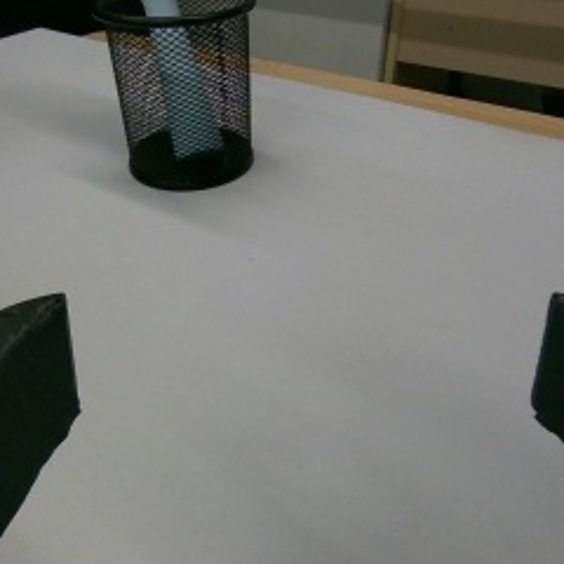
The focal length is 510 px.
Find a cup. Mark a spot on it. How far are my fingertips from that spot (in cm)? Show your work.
Where the fingertips would meet: at (297, 320), depth ≈ 11.2 cm
Cup: at (189, 95), depth ≈ 28.3 cm
Ahead = object depth - fingertip depth = 28.3 - 11.2 = 17.1 cm
Right of the fingertips ≈ -4.6 cm
Down from the fingertips ≈ -11.2 cm
Total distance = sqrt(ahead^2 + right^2 + down^2) = sqrt(17.1^2 + (-4.6)^2 + (-11.2)^2) = 21.0 cm
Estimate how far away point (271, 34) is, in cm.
157.2
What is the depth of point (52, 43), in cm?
57.5
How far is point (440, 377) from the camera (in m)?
0.202
